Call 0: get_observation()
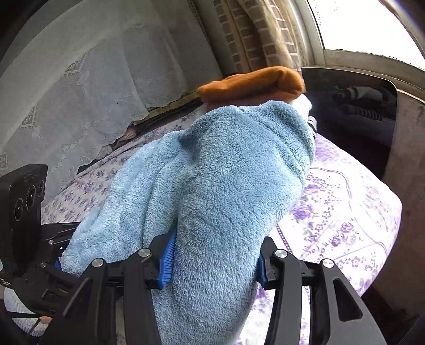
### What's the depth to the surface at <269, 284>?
Its depth is about 2.6 inches.

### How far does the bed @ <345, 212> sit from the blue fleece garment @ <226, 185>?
Around 8.2 inches.

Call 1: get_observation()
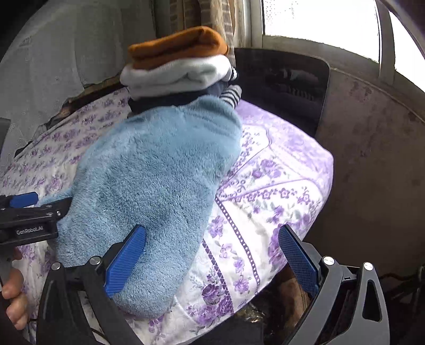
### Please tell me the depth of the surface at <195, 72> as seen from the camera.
Somewhere near 7.8 inches.

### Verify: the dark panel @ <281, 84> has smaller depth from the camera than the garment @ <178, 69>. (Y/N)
N.

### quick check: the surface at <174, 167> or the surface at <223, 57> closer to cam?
That's the surface at <174, 167>.

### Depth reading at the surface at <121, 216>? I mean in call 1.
It's roughly 4.4 inches from the lens.

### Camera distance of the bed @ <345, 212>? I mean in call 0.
The depth is 7.1 inches.

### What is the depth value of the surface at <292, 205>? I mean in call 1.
Estimated at 7.0 inches.

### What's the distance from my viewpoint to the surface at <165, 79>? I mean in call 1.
Approximately 8.3 inches.

